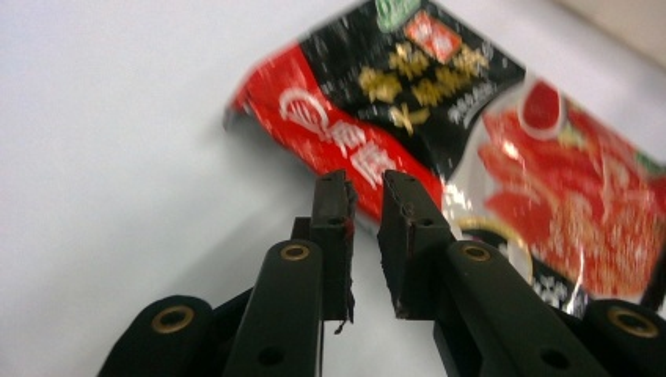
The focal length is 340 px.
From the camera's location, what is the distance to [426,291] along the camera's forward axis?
0.080m

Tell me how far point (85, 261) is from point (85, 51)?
124 millimetres

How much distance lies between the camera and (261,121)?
0.538 feet

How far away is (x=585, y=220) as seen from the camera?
0.500 ft

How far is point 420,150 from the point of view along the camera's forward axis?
0.534 feet

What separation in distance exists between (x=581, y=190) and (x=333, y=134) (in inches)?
4.67

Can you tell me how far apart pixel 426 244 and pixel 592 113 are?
21.3 centimetres

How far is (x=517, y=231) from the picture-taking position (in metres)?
0.150

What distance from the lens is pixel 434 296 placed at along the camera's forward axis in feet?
0.260

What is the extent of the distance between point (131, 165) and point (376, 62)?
13.6cm

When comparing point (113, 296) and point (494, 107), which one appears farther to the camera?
point (494, 107)

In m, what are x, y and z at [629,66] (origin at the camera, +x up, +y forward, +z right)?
(0.087, 0.242, 0.212)

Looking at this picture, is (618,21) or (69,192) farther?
(618,21)

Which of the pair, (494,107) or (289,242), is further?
(494,107)

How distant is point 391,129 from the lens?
16.7 centimetres

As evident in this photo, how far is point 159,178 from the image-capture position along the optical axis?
167mm

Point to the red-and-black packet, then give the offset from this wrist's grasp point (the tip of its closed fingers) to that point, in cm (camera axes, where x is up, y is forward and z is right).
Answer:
(439,118), offset (4.3, 5.7, 4.3)

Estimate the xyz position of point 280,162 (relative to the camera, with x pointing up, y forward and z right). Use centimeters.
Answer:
(1.4, 17.8, -2.8)
